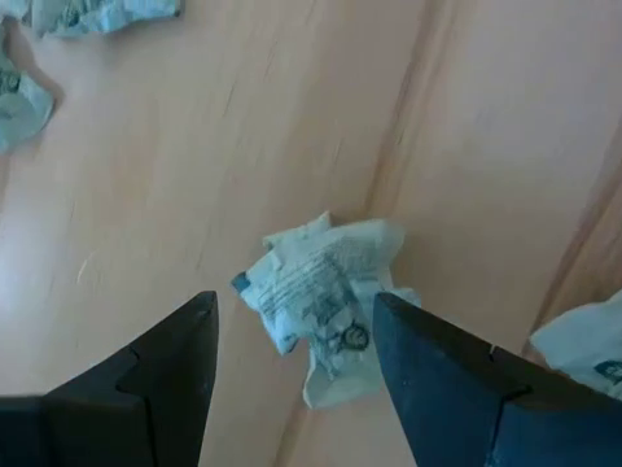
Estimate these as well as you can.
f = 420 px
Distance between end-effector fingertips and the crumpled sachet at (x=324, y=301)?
~1.4 centimeters

